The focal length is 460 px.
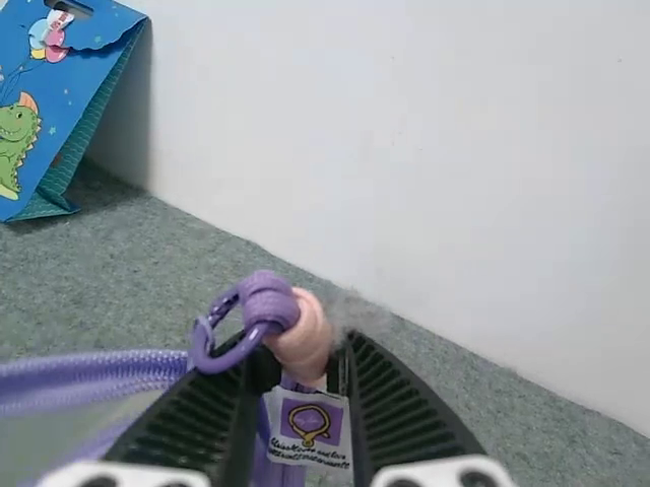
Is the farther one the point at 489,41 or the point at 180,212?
the point at 180,212

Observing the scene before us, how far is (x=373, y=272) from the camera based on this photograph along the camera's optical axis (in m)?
0.502

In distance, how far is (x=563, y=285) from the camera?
1.363 ft

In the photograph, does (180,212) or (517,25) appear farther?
(180,212)

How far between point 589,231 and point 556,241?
0.027 m

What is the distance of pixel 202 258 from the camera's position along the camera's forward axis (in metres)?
0.520

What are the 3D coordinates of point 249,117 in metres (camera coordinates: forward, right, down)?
(0.497, -0.092, -0.138)

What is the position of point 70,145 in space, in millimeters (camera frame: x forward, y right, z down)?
(497, -285, -107)

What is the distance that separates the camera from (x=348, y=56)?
42.3cm

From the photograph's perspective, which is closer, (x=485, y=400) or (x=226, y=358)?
(x=226, y=358)

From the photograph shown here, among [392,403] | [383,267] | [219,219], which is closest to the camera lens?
[392,403]

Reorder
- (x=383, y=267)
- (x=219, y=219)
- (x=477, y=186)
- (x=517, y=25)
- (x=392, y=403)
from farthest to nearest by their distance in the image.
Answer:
(x=219, y=219), (x=383, y=267), (x=477, y=186), (x=517, y=25), (x=392, y=403)

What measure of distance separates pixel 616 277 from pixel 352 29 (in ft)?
1.036

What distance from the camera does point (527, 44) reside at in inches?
14.06

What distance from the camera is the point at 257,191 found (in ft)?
1.744

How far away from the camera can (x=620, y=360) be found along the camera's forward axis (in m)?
0.419

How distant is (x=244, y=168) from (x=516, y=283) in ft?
1.039

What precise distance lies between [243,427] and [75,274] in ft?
1.436

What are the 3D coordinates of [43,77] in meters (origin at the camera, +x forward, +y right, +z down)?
(0.510, -0.325, -0.186)

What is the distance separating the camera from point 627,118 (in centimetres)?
34.8

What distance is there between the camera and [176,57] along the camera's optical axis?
510mm

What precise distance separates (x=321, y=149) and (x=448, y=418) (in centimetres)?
40.7

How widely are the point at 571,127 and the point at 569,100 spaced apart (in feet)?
0.068
